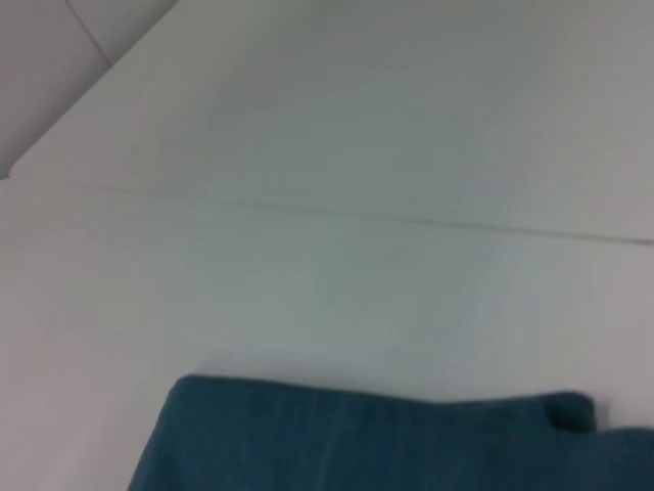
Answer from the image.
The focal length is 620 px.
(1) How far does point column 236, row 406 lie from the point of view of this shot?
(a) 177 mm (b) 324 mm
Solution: b
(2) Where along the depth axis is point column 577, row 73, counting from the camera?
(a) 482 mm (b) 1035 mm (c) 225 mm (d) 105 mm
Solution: a
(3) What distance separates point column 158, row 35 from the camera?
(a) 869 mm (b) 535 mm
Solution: a
